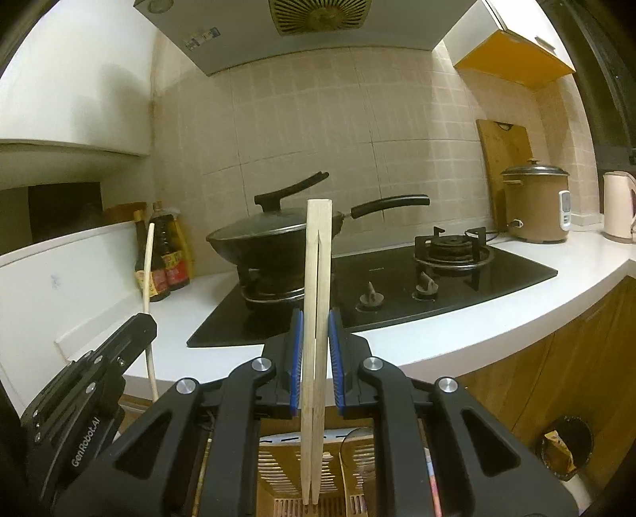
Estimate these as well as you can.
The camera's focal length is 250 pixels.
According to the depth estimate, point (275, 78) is 68.2 centimeters from the camera.
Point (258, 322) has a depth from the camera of 40.6 centimeters.
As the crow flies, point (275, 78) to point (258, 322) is 79.9 centimeters.
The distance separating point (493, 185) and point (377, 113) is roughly 51.8 centimeters.
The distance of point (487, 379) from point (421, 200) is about 37.4 centimeters.
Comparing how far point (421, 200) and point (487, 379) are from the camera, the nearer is point (487, 379).
